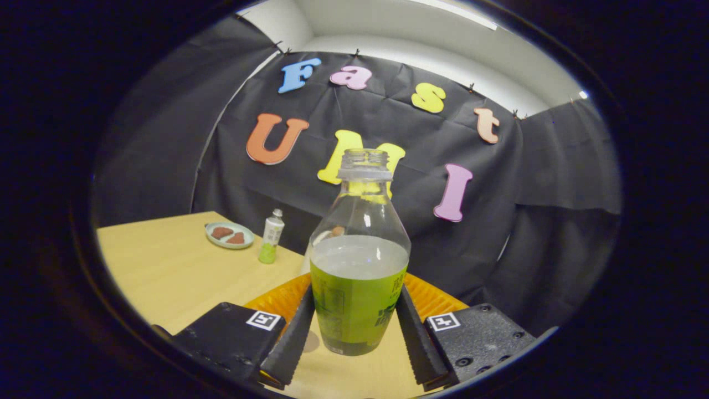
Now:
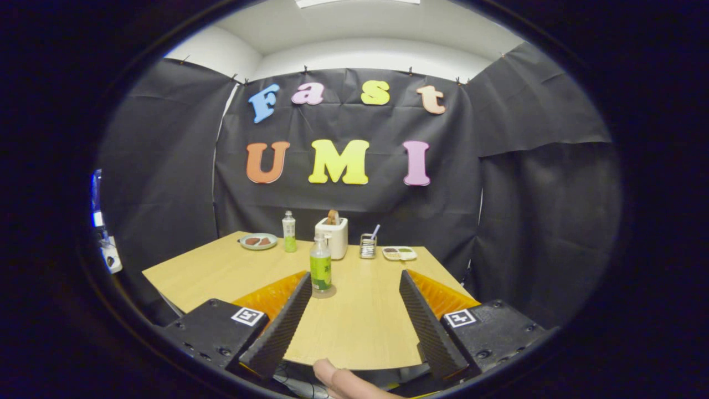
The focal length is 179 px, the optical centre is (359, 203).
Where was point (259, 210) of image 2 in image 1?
[245, 194]
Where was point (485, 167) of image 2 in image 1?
[519, 217]
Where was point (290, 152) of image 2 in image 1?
[306, 135]
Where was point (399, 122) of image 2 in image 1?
[446, 138]
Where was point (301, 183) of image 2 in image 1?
[307, 176]
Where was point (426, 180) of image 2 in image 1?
[458, 217]
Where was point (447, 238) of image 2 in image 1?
[454, 284]
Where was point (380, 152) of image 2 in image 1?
[415, 167]
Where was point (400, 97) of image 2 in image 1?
[454, 112]
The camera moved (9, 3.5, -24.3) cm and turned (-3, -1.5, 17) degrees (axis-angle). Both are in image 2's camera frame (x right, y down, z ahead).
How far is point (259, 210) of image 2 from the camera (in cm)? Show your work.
Match in image 1: (245, 194)
Lens distortion: too large to triangulate
Depth ~ 101.2 cm
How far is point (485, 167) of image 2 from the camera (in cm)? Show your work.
Match in image 1: (519, 217)
Lens distortion: too large to triangulate
Depth ~ 89.5 cm
